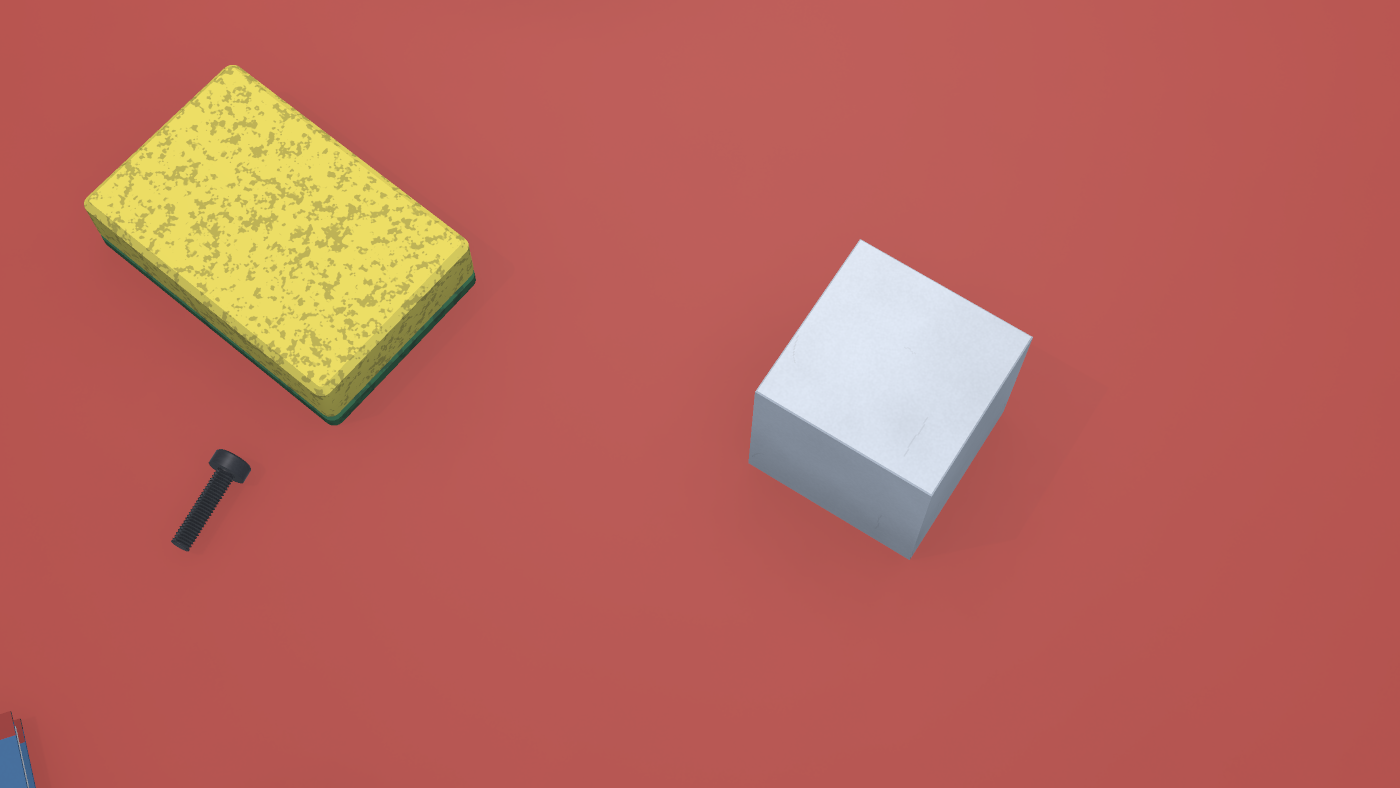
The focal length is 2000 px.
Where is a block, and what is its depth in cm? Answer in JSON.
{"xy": [884, 397], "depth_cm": 53.1}
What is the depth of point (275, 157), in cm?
59.0
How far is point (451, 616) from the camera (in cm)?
56.3
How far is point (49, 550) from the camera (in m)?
0.57
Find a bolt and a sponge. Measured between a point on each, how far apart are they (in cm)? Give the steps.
Bolt: pixel (211, 495), depth ≈ 56.7 cm
Sponge: pixel (283, 243), depth ≈ 57.9 cm
Offset in the image plane ≈ 7.5 cm
Depth offset = 57.9 − 56.7 = 1.2 cm
Distance = √(offset in the image plane² + depth offset²) = √(7.5² + 1.2²) = 7.6 cm
